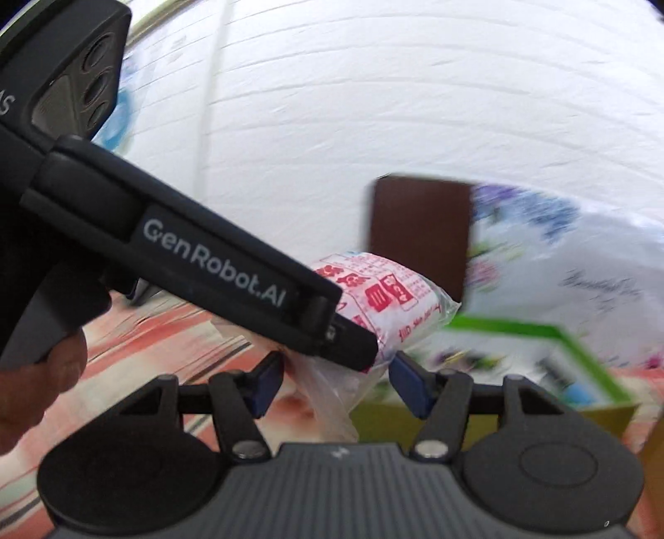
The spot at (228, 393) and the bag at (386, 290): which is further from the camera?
The bag at (386, 290) is the farther one.
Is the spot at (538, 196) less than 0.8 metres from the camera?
yes
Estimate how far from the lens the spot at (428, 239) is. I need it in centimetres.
That's 45.1 centimetres.
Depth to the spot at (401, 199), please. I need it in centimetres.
Approximately 45.9 centimetres.
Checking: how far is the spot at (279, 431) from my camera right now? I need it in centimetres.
I'd say 24.7 centimetres.
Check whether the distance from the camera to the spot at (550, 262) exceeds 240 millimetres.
yes
